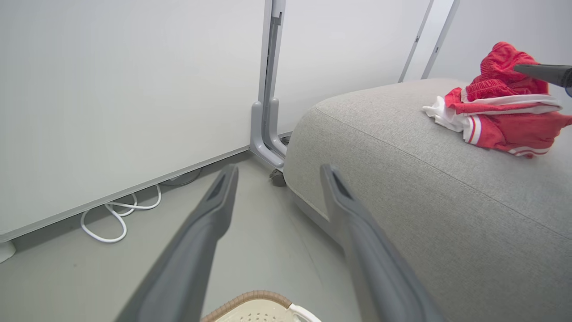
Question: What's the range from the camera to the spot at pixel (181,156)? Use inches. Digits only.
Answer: 24.7

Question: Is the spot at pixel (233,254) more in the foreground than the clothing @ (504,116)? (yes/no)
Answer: No.

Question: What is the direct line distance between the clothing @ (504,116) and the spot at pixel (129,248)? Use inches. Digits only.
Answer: 31.7

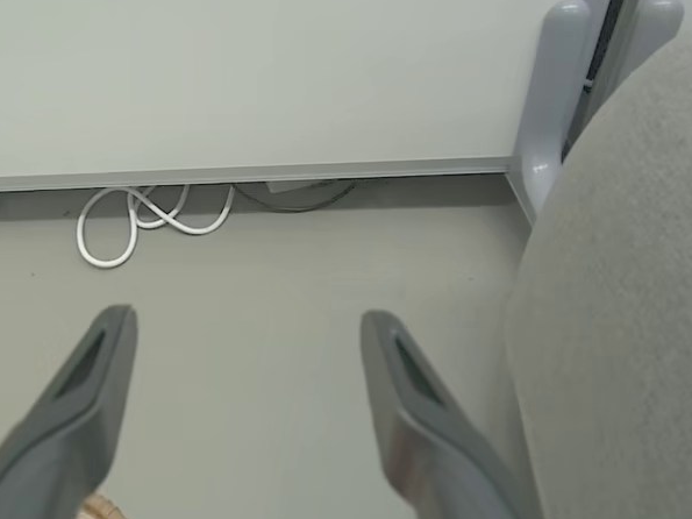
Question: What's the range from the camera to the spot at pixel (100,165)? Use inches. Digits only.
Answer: 25.1

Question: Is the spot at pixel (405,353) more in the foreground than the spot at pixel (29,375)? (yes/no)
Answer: Yes.

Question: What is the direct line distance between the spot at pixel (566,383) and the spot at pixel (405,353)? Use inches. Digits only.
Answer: 9.3

